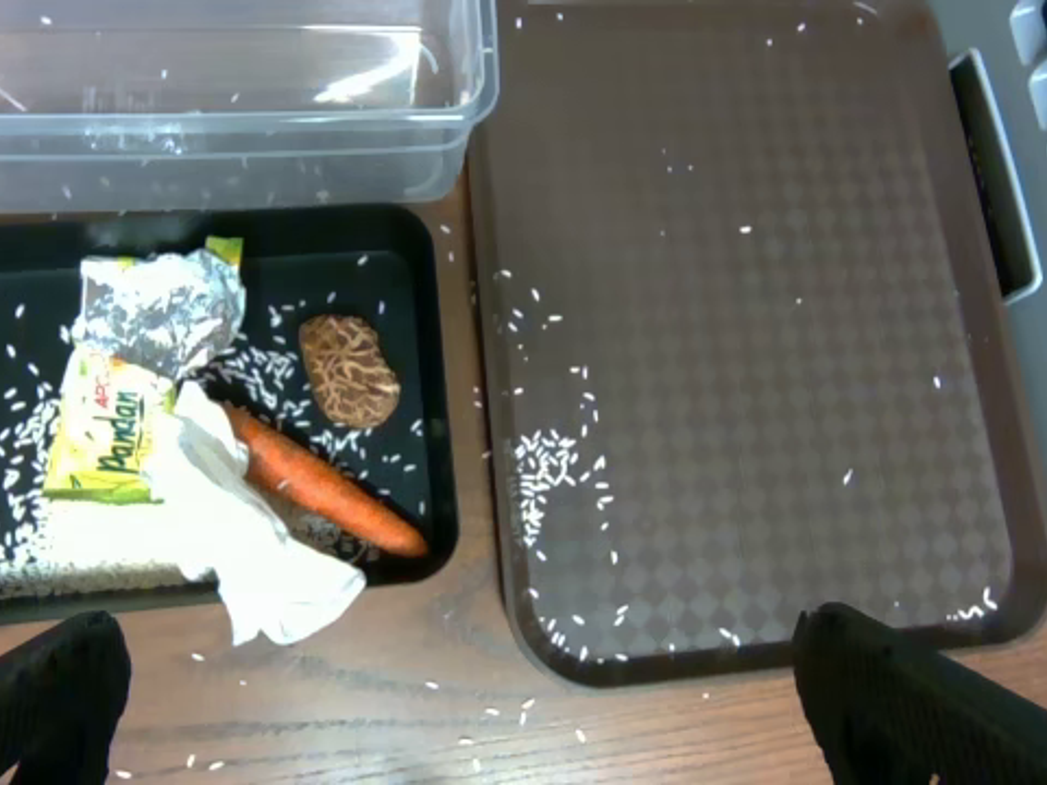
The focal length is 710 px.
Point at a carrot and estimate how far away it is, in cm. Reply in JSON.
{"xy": [291, 472], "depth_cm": 33.9}
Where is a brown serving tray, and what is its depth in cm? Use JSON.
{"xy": [736, 254], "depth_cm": 40.7}
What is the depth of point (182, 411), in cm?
31.4
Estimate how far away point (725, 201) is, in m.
0.413
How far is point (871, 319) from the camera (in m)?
0.406
